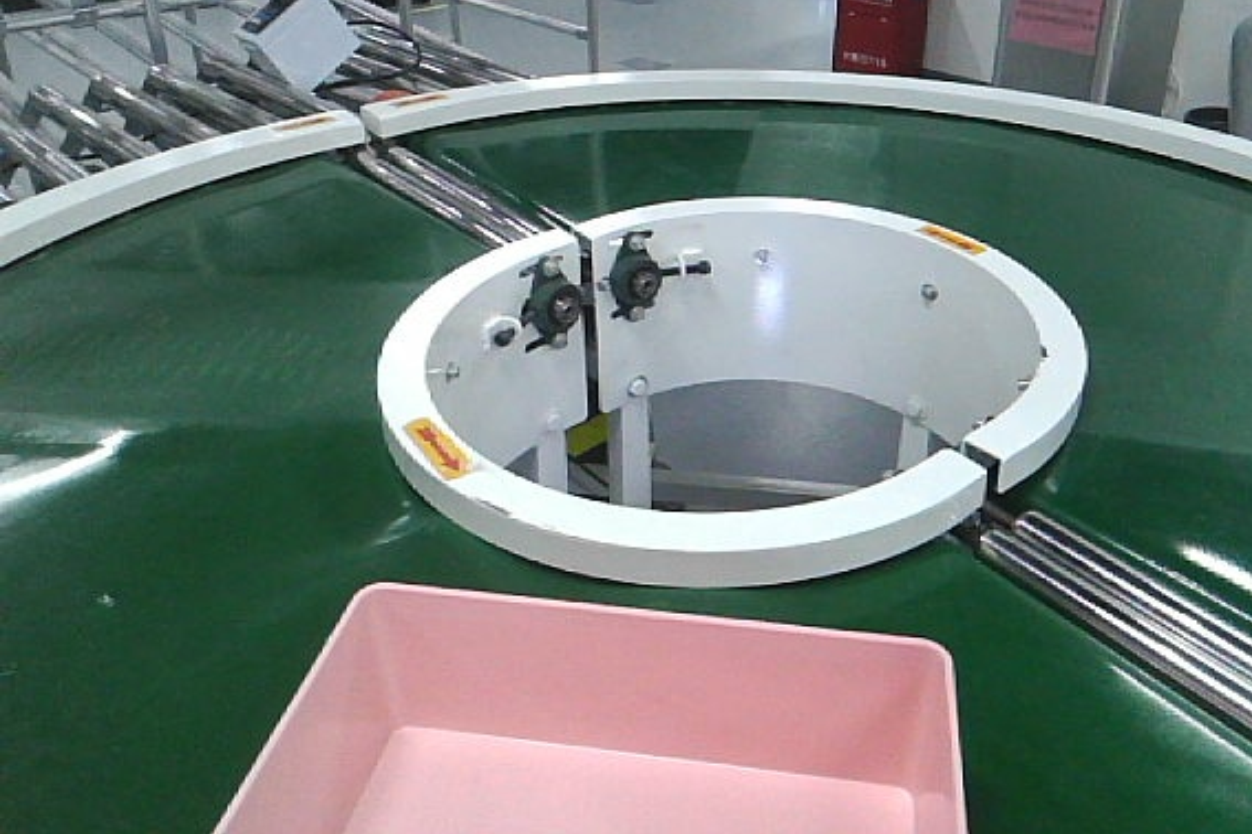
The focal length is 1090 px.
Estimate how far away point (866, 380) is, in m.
1.290
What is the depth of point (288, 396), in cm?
97.0
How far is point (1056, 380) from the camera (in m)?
0.916
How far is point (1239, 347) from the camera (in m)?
1.050
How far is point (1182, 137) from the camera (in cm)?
149.4
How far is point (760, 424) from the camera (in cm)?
232.6
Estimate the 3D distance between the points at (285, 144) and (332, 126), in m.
0.076
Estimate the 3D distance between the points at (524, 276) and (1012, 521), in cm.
54.8
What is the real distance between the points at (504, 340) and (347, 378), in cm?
17.7
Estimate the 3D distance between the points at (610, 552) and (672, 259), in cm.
56.0
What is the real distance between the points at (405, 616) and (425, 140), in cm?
109.5
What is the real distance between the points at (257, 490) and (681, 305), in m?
0.556
